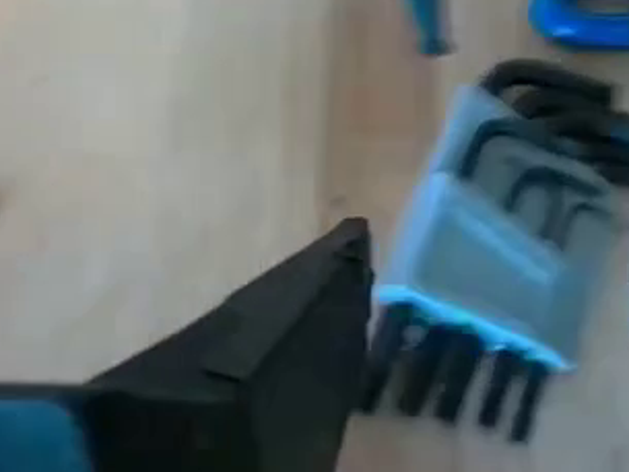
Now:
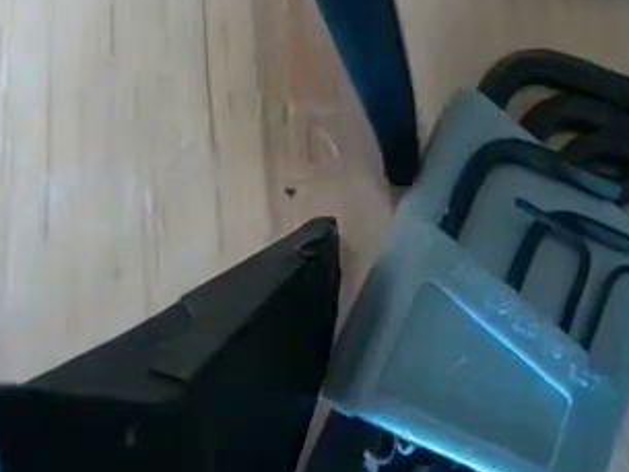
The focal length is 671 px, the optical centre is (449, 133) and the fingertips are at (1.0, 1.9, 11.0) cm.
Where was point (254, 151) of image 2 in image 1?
[316, 166]
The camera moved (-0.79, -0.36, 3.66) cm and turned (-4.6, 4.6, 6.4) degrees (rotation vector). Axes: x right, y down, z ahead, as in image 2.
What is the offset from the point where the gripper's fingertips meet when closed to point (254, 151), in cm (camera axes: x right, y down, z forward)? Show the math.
Match in image 1: (316, 166)
Lens distortion: small
With the camera's turn undone = (316, 166) rotated by (4.6, -4.6, -6.4) degrees = (261, 130)
Disparity in y = 130 - 151 = -21 px
Pixels from centre = 130 - 133 = -3 px
Depth = (focal length × move down - pixels from centre × move ahead) / disparity = (671 × (-0.36) - (-3) × 3.66) / (-21) = (-241.56 - (-10.98)) / (-21) = -230.58 / (-21) = 11.0 cm
Right of the camera = (x - centre x) × depth / focal length = (254 - 449) × 11.0 / 671 = -3.2 cm
Down from the camera = (y - centre y) × depth / focal length = (151 - 133) × 11.0 / 671 = 0.3 cm
From the fingertips = (right, down, depth) - fingertips = (-3.2, 0.3, 11.0) - (1.0, 1.9, 11.0) = (-4.2, -1.6, 0.0) cm
Is that point where the fingertips would close? maybe
